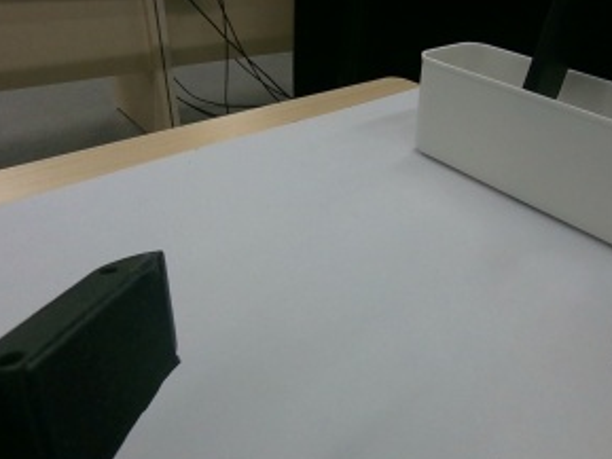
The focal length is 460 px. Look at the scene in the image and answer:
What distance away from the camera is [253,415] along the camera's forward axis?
0.226m

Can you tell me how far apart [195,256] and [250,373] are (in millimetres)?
106

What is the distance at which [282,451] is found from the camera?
21.1 cm

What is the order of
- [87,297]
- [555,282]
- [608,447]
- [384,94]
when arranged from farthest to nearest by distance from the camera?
1. [384,94]
2. [555,282]
3. [608,447]
4. [87,297]

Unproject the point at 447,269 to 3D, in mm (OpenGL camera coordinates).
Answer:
(102, -29, -319)

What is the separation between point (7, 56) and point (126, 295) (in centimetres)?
164.1

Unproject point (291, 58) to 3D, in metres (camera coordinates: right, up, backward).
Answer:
(-0.059, 0.753, -2.045)

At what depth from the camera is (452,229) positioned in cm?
35.9

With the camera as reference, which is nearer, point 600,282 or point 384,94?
point 600,282

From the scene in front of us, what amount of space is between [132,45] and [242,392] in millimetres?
1627

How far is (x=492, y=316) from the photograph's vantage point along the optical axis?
0.282 meters

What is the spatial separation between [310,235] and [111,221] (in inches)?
5.70

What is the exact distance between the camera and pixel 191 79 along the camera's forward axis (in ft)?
7.135

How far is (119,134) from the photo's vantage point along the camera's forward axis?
6.519 ft

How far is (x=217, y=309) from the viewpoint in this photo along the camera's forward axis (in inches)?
11.14

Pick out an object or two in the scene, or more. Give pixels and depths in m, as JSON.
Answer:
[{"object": "case", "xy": [545, 68], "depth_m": 0.346}, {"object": "bin", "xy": [587, 170], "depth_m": 0.327}]

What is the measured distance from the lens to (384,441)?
0.215m

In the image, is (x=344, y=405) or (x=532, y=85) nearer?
(x=344, y=405)
